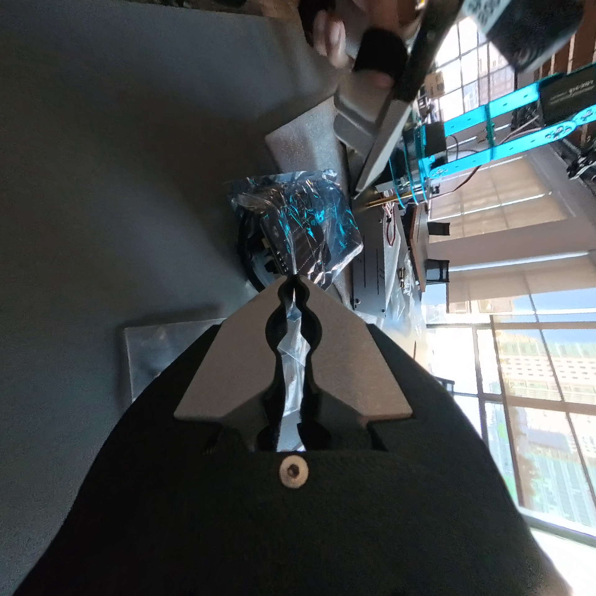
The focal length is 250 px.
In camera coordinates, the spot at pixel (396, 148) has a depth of 11.5 in.
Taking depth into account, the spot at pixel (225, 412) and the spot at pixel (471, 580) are 2.1 in apart.
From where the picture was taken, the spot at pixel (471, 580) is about 1.5 in away.
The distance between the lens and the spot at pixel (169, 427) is 2.4 in.
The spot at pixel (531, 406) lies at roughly 116.2 in from the camera.
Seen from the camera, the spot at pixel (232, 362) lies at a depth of 3.1 in.
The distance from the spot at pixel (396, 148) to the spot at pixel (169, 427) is 13.4 in.
